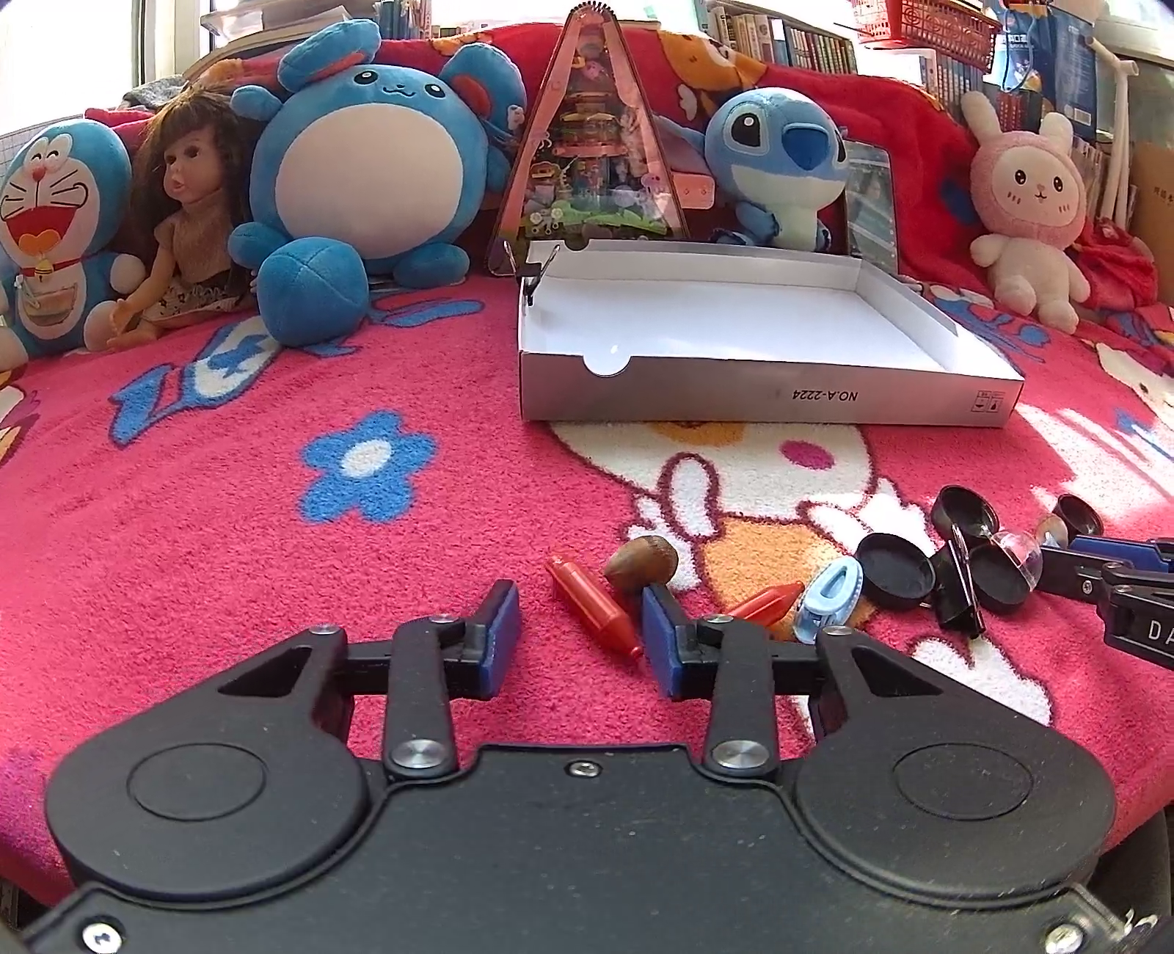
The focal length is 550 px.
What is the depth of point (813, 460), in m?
0.240
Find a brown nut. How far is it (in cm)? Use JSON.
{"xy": [646, 561], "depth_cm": 16.8}
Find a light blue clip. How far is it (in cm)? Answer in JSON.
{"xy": [829, 601], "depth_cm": 15.8}
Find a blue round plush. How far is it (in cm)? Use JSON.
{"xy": [312, 286], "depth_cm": 30.1}
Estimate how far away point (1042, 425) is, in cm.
27.8
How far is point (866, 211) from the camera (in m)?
0.513
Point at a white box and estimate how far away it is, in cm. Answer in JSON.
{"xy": [629, 329], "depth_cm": 34.5}
